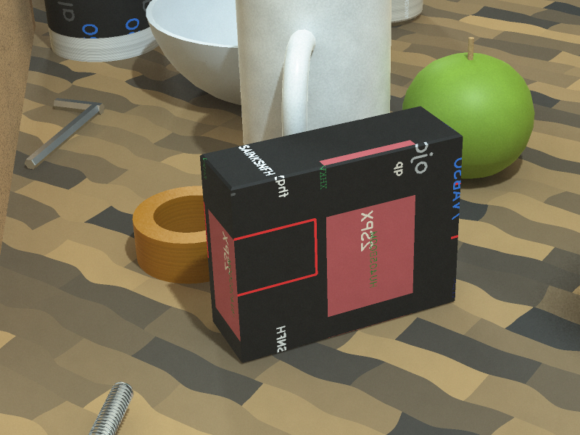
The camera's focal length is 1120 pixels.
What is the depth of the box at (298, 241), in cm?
41.4
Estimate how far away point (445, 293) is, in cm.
43.4
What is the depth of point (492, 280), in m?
0.45
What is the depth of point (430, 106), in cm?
50.0
